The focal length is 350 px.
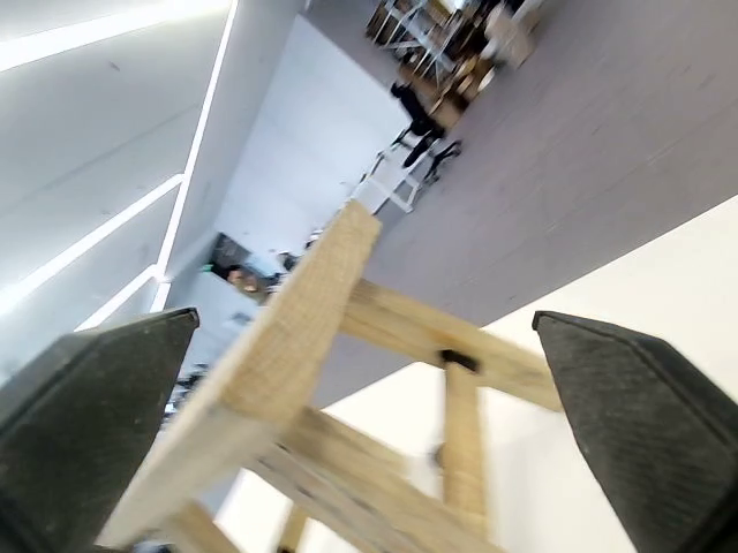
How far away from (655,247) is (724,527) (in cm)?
31.1

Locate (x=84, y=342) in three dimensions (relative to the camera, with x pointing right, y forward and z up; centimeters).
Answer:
(-5.1, 6.3, -0.8)

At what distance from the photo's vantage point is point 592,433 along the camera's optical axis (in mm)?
75

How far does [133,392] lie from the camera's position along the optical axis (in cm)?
7.3

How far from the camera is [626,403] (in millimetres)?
65

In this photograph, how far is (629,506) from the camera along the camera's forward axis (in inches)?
2.56

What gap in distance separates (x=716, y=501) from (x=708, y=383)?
0.060 ft

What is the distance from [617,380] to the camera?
0.067 meters

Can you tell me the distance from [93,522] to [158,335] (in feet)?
0.121

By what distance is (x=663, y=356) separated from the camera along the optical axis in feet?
0.201

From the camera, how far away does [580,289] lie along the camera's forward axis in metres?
0.320

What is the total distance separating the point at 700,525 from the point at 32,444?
98 millimetres

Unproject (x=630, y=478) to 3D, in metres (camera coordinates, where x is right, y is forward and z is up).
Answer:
(0.048, 0.064, -0.034)

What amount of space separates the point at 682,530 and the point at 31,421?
9.9 cm

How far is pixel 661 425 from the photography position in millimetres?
58

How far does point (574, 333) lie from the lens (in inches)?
3.18

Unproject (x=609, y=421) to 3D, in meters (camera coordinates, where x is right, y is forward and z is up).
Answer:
(0.048, 0.070, -0.025)

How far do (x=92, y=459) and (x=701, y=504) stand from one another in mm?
98
